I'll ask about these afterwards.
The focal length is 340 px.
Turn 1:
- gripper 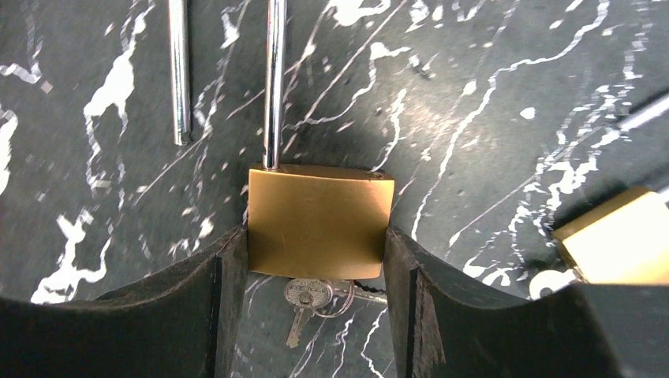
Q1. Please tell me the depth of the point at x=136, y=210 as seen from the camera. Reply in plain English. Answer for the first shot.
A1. It's roughly 15.3 cm from the lens.

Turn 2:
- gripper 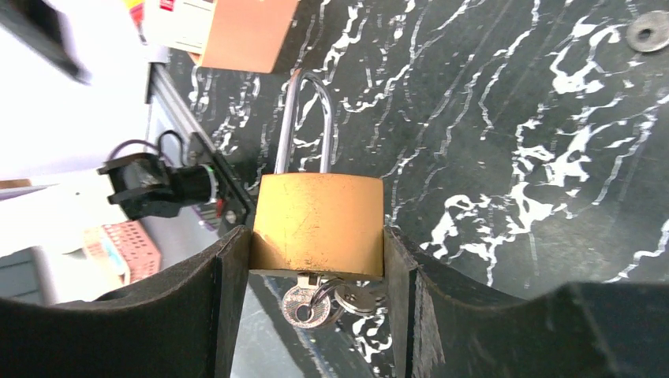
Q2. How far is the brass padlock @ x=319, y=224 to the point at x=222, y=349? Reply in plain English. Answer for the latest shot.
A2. That's roughly 6.2 cm.

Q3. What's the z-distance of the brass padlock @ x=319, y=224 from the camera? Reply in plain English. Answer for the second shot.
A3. The camera is 14.4 cm from the brass padlock @ x=319, y=224.

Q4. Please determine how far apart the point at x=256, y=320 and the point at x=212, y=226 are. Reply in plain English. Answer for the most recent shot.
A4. That's roughly 17.8 cm.

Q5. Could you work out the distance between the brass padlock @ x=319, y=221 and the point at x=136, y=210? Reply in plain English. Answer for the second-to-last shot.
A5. ~8.5 cm

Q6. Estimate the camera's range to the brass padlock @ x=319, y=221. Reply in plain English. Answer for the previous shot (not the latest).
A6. I'd say 13.6 cm.

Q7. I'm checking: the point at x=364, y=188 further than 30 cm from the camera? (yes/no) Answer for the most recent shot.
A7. No

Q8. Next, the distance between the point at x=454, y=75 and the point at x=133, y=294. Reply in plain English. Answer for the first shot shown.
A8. Estimated: 13.0 cm.

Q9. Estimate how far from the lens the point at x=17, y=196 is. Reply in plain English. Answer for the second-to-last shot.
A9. The point at x=17, y=196 sits about 15.2 cm away.

